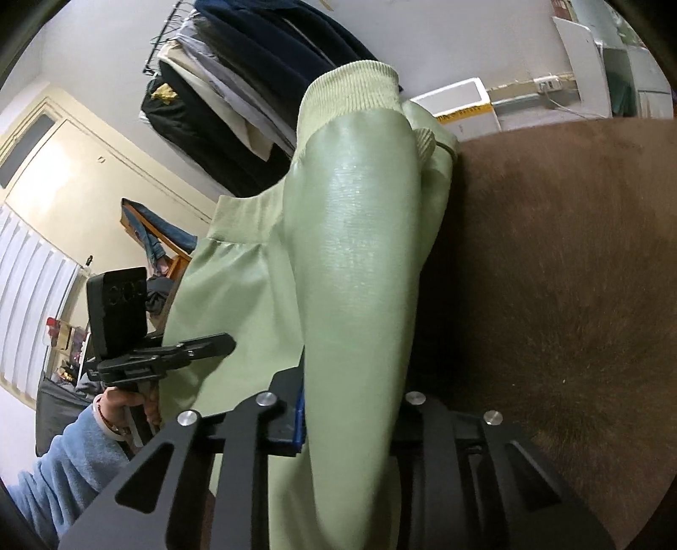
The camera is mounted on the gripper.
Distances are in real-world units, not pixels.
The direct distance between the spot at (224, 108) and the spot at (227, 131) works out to 8.0 cm.
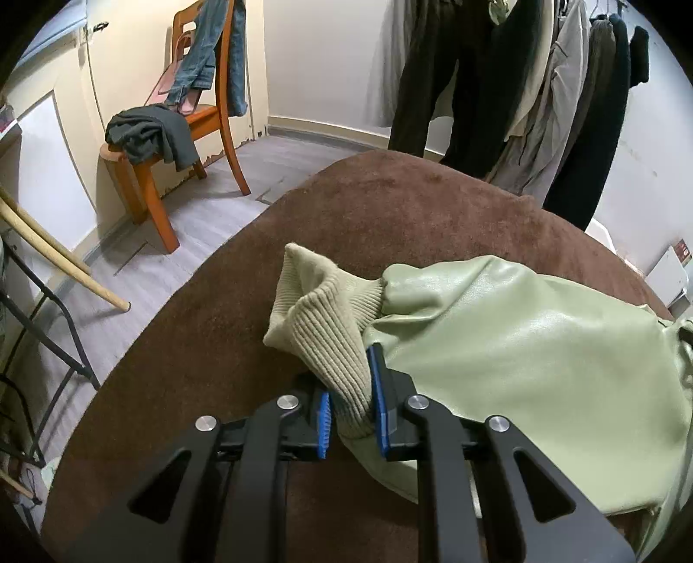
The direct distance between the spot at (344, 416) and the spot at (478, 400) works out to 6.4 cm.
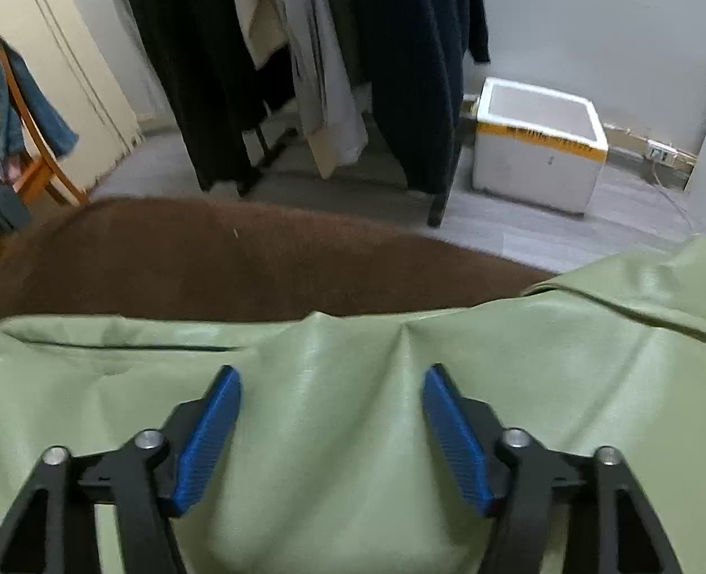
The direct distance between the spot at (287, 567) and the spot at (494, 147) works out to 79.3 cm.
